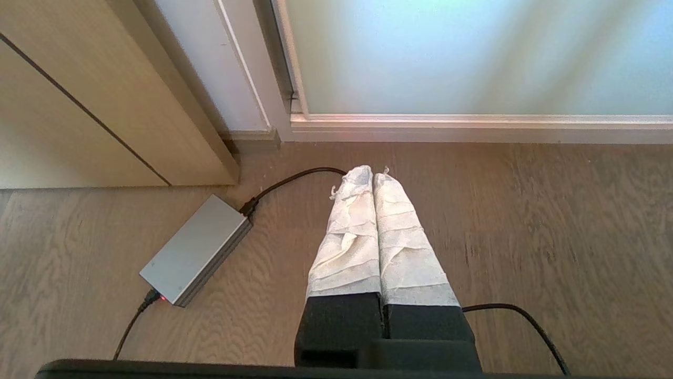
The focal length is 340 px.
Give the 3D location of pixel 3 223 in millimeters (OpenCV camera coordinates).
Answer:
(-799, 70, 809)

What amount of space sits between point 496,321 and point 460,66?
0.499m

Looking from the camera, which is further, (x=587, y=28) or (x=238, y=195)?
(x=238, y=195)

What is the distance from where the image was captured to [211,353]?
668 millimetres

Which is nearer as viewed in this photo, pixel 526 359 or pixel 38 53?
pixel 38 53

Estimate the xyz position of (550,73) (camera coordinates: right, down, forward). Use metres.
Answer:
(0.408, -0.231, 0.648)

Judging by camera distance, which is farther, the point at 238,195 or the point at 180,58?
the point at 238,195

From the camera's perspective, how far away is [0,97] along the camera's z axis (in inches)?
20.08

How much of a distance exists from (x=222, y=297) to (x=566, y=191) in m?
0.798

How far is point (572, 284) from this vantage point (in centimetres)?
69.0

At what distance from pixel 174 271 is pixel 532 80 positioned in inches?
31.77

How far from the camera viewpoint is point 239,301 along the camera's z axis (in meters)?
0.706

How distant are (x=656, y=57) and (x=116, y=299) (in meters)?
1.152

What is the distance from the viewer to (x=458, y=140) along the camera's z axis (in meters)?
0.836

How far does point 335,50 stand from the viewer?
0.615 meters

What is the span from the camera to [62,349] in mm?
684

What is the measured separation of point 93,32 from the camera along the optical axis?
15.93 inches

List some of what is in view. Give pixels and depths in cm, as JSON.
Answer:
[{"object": "floor", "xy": [526, 221], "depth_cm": 74.9}]
